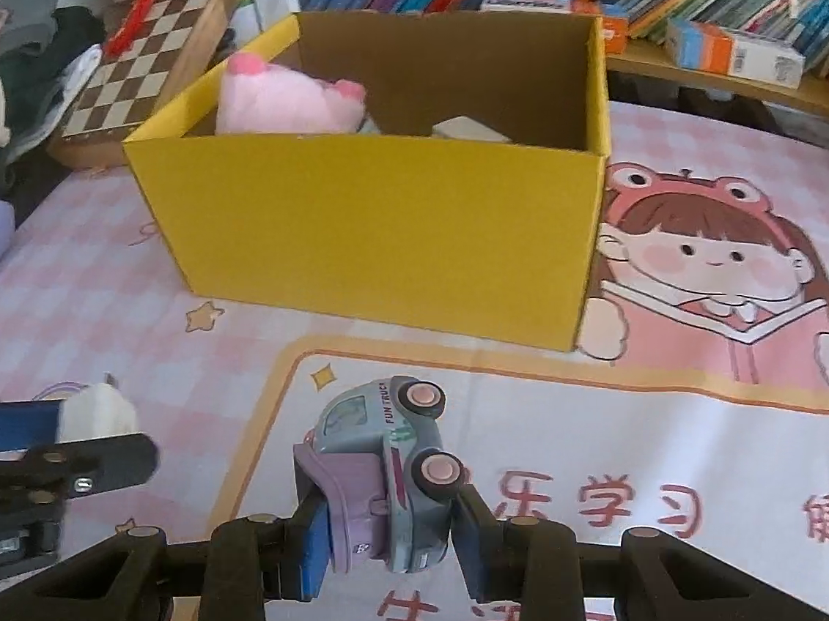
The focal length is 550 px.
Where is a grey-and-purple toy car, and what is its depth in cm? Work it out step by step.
Pixel: (381, 469)
Opposite edges: (324, 495), (458, 459)
Apparent size = sqrt((458 - 324)**2 + (495 - 459)**2) = 139 px
Real size ~ 3.3 cm
Distance from the camera = focal length * real size / apparent size = 550 * 3.3 / 139 = 13.1 cm
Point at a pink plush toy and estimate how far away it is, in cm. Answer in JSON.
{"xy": [263, 99], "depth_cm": 26.4}
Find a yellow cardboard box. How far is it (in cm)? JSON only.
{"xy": [471, 237], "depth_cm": 23.7}
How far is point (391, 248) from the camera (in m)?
0.258
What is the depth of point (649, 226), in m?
0.336
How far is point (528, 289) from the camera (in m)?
0.252
